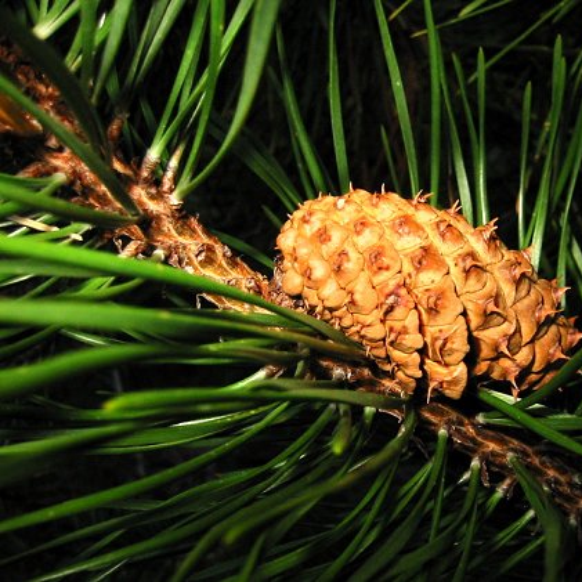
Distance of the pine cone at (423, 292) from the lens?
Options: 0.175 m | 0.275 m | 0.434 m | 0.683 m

0.175 m

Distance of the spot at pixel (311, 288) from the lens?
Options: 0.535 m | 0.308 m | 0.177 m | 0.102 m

0.177 m

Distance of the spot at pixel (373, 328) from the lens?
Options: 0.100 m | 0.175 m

0.175 m

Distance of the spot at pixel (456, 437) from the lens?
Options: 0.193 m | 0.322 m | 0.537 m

0.193 m

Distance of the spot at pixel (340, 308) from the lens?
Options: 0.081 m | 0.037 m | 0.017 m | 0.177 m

0.177 m

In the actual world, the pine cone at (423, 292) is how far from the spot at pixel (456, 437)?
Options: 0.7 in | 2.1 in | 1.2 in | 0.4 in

1.2 in

